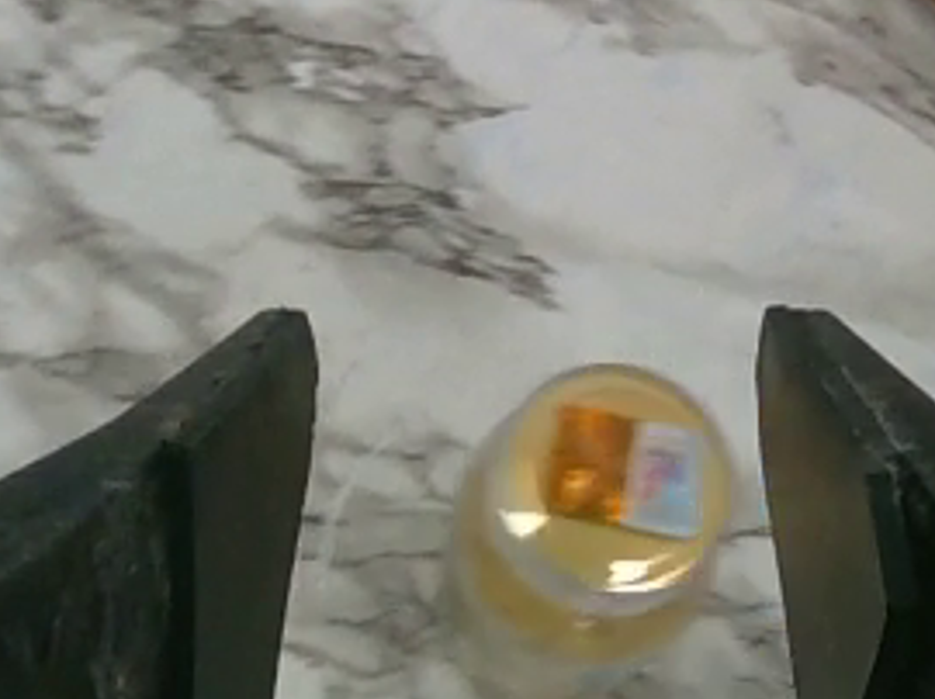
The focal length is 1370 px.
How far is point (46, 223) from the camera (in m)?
0.326
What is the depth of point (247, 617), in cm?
11.7
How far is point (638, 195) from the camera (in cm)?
35.5
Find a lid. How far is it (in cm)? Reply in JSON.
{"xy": [611, 468], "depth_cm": 22.0}
